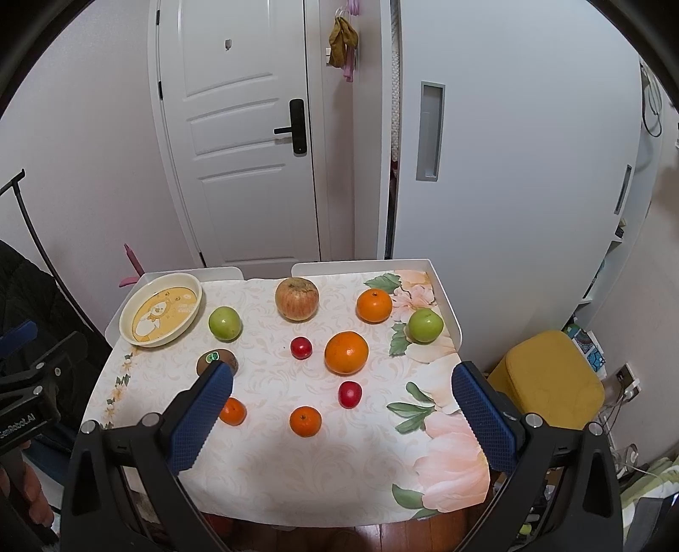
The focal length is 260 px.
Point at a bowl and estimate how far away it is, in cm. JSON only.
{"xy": [170, 307], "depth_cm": 42.9}
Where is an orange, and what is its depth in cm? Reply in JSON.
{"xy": [345, 349], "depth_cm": 31.4}
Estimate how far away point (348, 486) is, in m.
0.221
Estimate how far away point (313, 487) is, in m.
0.221
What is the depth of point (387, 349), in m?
0.363
